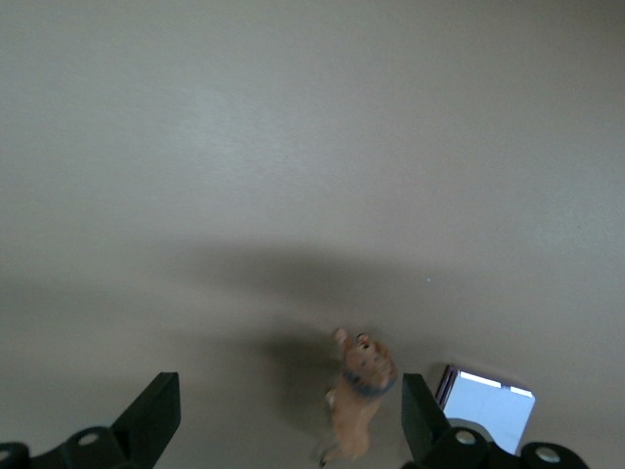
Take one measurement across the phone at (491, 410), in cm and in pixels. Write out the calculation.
Physical size ≈ 7.7 cm
Edges: (435, 389), (526, 424)
Apparent size = sqrt((526 - 435)^2 + (424 - 389)^2) = 97 px
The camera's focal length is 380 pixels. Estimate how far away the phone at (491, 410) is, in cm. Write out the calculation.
Distance from the camera = focal length * physical size / apparent size = 380 * 7.7 / 97 = 30.2 cm
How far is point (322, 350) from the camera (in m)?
0.292
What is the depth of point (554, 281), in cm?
30.0
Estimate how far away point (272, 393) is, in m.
0.292
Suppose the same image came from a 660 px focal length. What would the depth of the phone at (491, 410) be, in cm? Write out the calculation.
Distance from the camera = focal length * physical size / apparent size = 660 * 7.7 / 97 = 52.4 cm
